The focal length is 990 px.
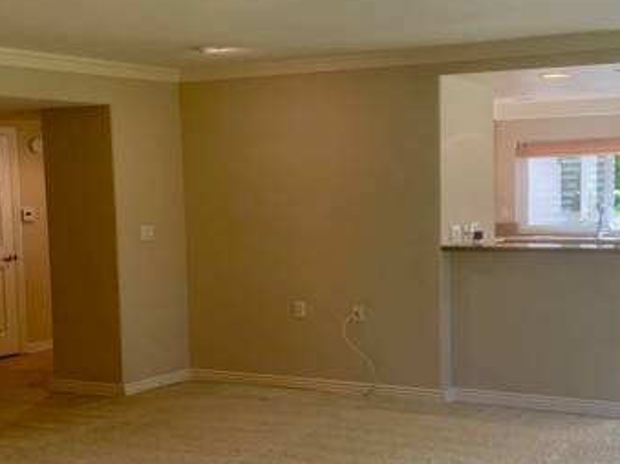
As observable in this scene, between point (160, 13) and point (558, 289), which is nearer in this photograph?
point (160, 13)

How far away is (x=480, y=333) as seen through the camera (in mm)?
6381

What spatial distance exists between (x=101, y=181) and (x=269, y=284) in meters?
1.36

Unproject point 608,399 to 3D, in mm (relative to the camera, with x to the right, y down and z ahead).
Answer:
(1818, 1020, 5915)

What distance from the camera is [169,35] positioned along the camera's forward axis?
5.57 meters

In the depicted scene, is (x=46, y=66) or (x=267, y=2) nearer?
(x=267, y=2)

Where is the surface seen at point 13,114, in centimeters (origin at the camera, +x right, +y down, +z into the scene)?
(-234, -93, 794)

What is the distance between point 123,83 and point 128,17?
6.45ft

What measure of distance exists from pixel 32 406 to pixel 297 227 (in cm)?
217

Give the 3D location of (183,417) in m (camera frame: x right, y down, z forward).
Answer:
(-0.79, 1.16, 6.15)

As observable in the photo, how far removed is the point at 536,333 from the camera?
617cm

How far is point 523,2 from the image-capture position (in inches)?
186

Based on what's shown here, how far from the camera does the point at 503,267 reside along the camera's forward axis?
6283mm

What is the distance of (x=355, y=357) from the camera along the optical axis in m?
6.74

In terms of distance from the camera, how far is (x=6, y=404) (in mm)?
6779

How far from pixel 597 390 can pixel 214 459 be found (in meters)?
2.40

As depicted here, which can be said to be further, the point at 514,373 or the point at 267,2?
the point at 514,373

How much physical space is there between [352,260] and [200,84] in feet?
5.69

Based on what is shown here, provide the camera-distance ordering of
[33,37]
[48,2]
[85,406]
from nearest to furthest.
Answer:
[48,2] → [33,37] → [85,406]

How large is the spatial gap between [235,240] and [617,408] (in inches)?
115

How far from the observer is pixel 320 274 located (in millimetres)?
6839

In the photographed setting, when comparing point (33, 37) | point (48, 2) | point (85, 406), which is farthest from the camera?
point (85, 406)

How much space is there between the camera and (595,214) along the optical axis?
34.6ft
